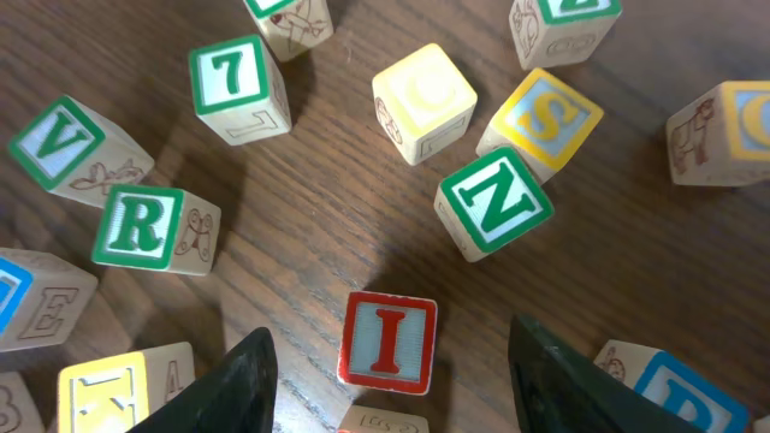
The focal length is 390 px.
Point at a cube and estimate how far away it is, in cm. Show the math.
Location: (238, 89)
Endpoints: (225, 42), (251, 141)
Size in the image = sqrt((251 - 225)^2 + (141 - 42)^2) = 102 px
Real size: about 4.1 cm
Distance = focal length * real size / size in the image = 390 * 4.1 / 102 = 15.7 cm
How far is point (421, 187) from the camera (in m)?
0.166
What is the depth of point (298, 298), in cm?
16.0
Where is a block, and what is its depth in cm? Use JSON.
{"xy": [426, 96], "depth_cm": 14.2}
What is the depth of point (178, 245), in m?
0.140
